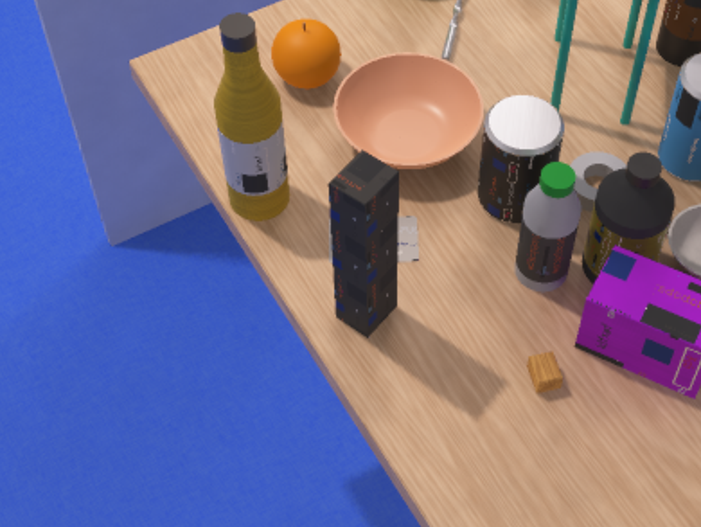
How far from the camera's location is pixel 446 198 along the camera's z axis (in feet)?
4.120

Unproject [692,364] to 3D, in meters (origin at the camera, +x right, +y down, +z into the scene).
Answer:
(0.295, 0.087, 1.081)

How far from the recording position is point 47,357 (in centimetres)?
204.6

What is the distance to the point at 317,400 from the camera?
199.0 centimetres

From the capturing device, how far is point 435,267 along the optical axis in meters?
1.209

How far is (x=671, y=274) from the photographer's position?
1102mm

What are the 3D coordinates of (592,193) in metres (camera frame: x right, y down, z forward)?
(0.236, -0.069, 1.232)

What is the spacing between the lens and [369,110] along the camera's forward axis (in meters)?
1.312

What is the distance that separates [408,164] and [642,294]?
0.882 feet

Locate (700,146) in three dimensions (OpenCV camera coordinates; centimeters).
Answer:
(33.8, -11.3, 121.5)

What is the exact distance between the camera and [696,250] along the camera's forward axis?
47.58 inches

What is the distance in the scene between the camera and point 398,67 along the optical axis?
1317 mm

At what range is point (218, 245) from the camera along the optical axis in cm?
216.6

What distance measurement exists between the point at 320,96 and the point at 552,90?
24.2cm
